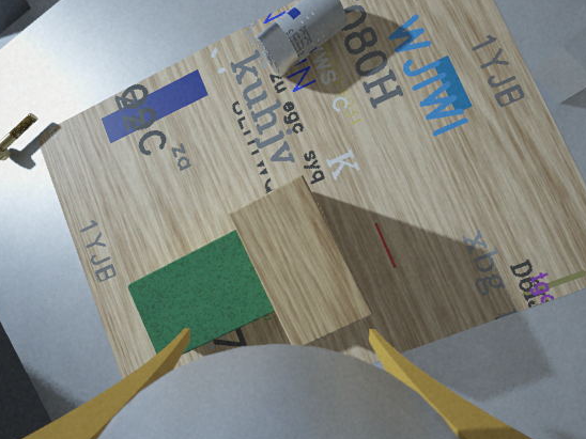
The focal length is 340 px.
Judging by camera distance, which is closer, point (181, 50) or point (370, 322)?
point (370, 322)

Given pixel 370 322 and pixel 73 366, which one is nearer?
pixel 370 322

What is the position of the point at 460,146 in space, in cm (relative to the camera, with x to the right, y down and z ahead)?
(12.4, -5.4, 25.4)

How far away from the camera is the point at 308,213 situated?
0.19 meters

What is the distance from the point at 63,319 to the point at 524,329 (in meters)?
0.37

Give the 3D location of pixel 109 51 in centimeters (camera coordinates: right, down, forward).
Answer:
(-16.2, -14.8, 29.6)

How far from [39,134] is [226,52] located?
18.6 cm

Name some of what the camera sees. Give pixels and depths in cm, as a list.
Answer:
- bolt (10, 139): 29.0 cm
- block (299, 263): 19.4 cm
- battery (302, 29): 24.2 cm
- sponge (201, 295): 23.3 cm

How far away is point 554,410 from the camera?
0.778ft

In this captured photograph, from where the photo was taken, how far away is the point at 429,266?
25.2 centimetres

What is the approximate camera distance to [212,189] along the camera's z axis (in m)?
0.28

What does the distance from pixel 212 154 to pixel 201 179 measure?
2.3 centimetres

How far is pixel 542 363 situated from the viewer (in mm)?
240

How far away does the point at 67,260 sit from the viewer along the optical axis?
0.29 meters

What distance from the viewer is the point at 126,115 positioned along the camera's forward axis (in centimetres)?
29.0

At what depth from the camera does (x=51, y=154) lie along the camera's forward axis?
297 mm

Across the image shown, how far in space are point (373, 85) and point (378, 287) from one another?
6.13 inches
